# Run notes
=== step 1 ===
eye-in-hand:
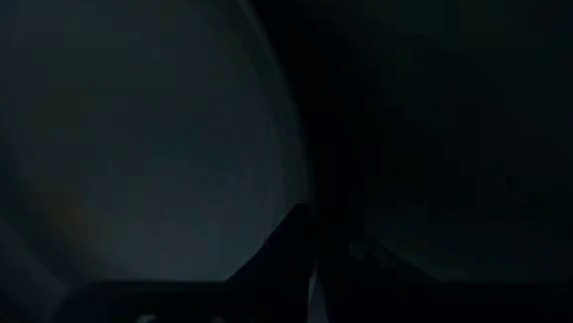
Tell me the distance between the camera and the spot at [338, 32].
0.114 m

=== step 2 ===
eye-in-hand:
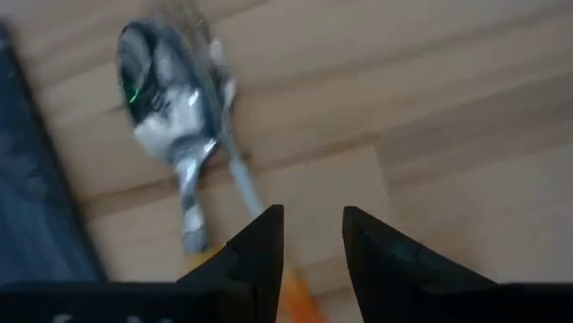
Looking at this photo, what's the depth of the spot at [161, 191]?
0.140 m

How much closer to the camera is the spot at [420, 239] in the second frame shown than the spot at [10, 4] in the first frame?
0.033 m

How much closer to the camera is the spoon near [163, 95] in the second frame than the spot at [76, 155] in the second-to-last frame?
0.050 m

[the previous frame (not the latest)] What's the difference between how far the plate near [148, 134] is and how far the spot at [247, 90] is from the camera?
0.022 m

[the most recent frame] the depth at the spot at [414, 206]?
0.125 m

